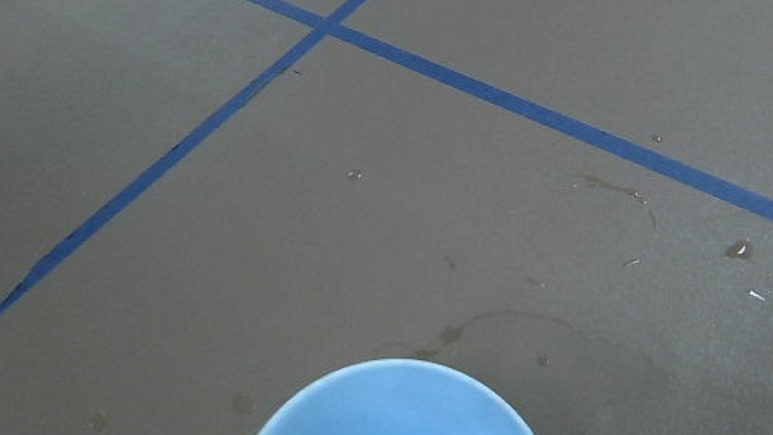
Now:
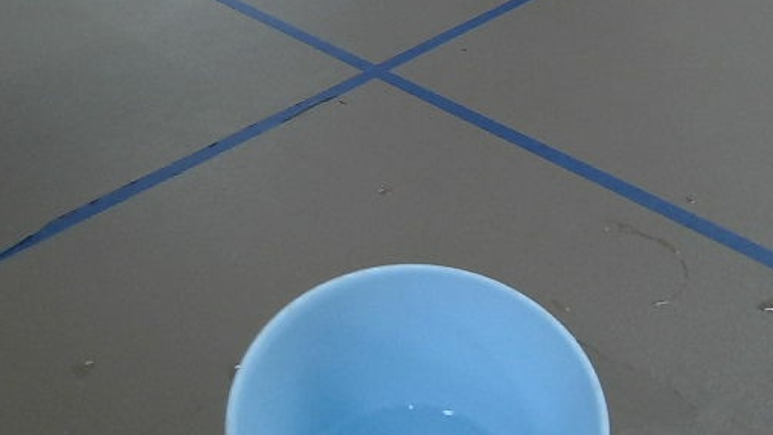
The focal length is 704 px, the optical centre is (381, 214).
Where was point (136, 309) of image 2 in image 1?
[136, 348]
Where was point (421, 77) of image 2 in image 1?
[374, 26]
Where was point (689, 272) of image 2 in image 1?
[659, 224]
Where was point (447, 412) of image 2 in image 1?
out of view
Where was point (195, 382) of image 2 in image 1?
[206, 418]
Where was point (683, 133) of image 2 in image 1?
[647, 55]
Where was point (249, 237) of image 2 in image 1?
[229, 251]
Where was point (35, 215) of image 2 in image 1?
[20, 259]
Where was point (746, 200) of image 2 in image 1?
[712, 129]
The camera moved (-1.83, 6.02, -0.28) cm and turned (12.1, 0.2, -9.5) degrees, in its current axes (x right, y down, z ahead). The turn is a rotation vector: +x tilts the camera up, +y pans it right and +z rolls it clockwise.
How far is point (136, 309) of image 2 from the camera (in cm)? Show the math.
Same point in image 1: (136, 348)
Lens distortion: small
Without the rotation = (136, 348) rotated by (-12.1, -0.2, 9.5) degrees = (86, 464)
Parallax in y = 464 - 309 = 155 px
Pixels from centre = 464 - 214 = 250 px
Depth = (focal length * move down - pixels from centre * move ahead) / parallax = (704 * 6.02 - 250 * (-0.28)) / 155 = (4238.08 - (-70)) / 155 = 4308.08 / 155 = 27.8 cm
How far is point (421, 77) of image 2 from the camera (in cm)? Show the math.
Same point in image 1: (374, 26)
Lens distortion: small
Without the rotation = (374, 26) rotated by (-12.1, -0.2, 9.5) degrees = (390, 179)
Parallax in y = 179 - 77 = 102 px
Pixels from centre = 179 - 214 = -35 px
Depth = (focal length * move down - pixels from centre * move ahead) / parallax = (704 * 6.02 - (-35) * (-0.28)) / 102 = (4238.08 - 9.8) / 102 = 4228.28 / 102 = 41.5 cm
